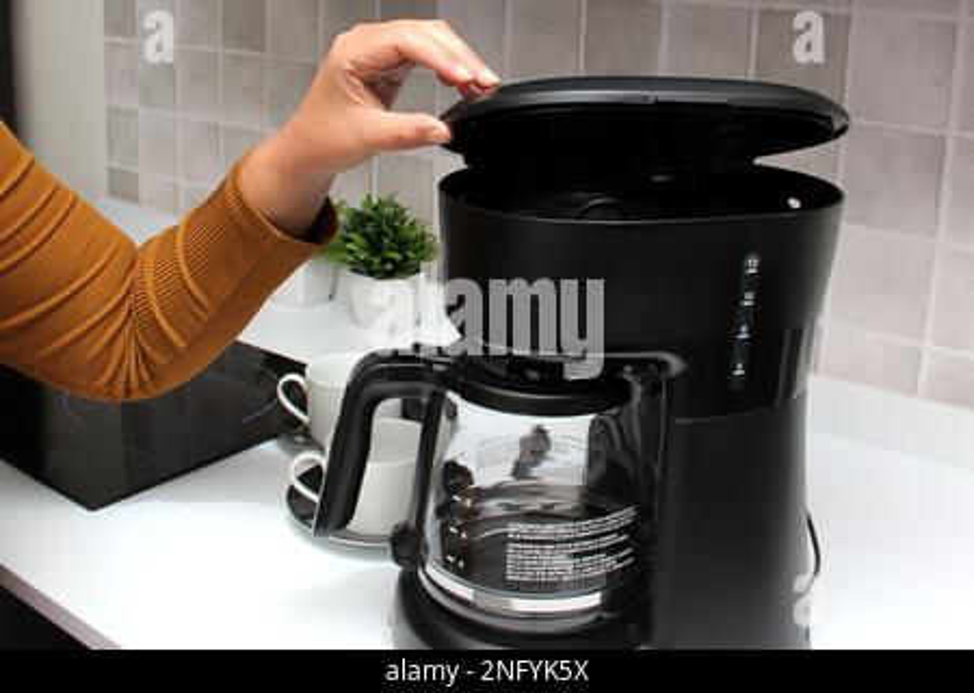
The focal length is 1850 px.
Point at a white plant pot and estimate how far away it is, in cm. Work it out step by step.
Location: (386, 302)
Edge pixels: (349, 297), (420, 304)
Apparent size = sqrt((420 - 349)**2 + (304 - 297)**2) = 71 px
Real size ~ 6.5 cm
Distance from the camera = focal length * real size / apparent size = 1850 * 6.5 / 71 = 169.4 cm
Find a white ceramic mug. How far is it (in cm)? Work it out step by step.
Location: (377, 479)
Edge pixels: (312, 501), (418, 445)
Apparent size = sqrt((418 - 312)**2 + (501 - 445)**2) = 120 px
Real size ~ 8.1 cm
Distance from the camera = focal length * real size / apparent size = 1850 * 8.1 / 120 = 124.9 cm
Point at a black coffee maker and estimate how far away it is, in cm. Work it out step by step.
Location: (661, 395)
Edge pixels: (548, 646), (682, 83)
Apparent size = sqrt((682 - 548)**2 + (646 - 83)**2) = 579 px
Real size ~ 33.9 cm
Distance from the camera = focal length * real size / apparent size = 1850 * 33.9 / 579 = 108.3 cm
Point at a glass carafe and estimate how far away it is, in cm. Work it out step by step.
Location: (514, 488)
Edge pixels: (340, 414), (648, 544)
Apparent size = sqrt((648 - 340)**2 + (544 - 414)**2) = 334 px
Real size ~ 20.3 cm
Distance from the camera = focal length * real size / apparent size = 1850 * 20.3 / 334 = 112.4 cm
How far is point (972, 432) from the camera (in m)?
1.399
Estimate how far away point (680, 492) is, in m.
1.065
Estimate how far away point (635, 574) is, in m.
1.117
